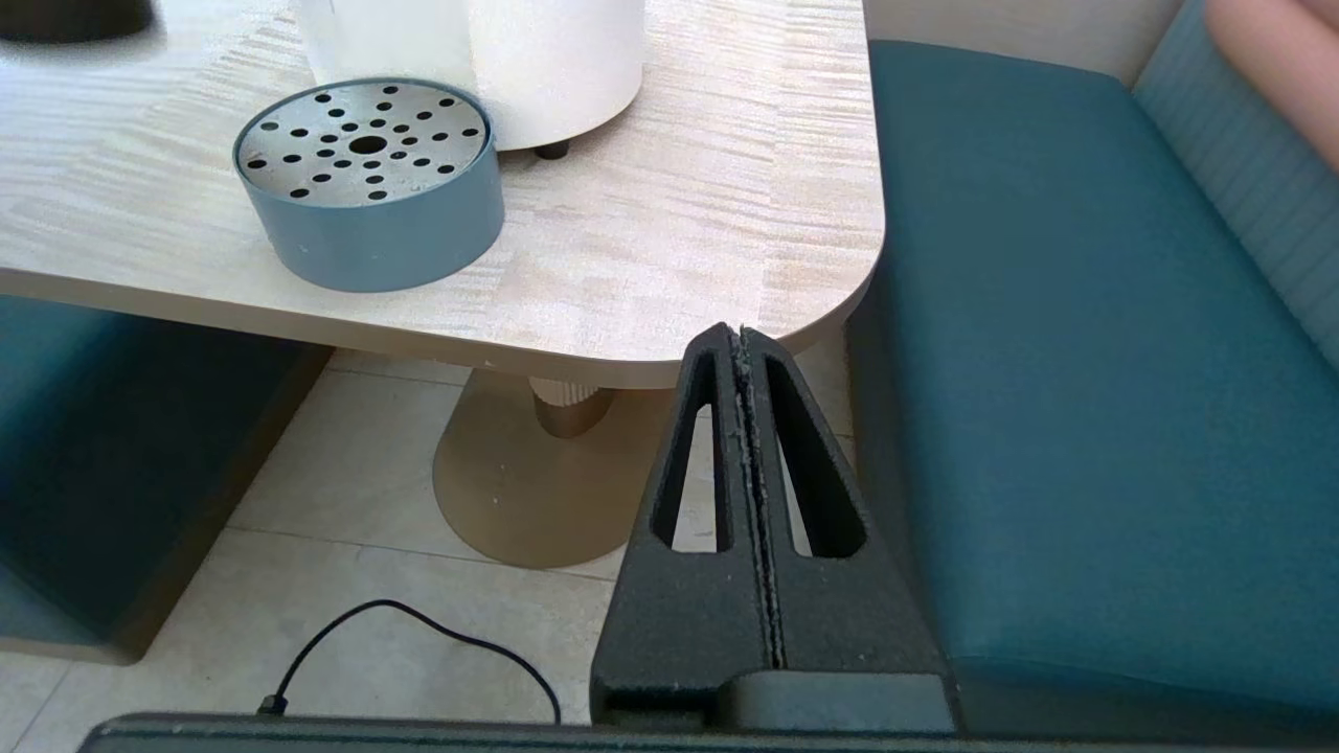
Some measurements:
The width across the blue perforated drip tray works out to 11.1 centimetres.
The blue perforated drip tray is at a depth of 32.1 centimetres.
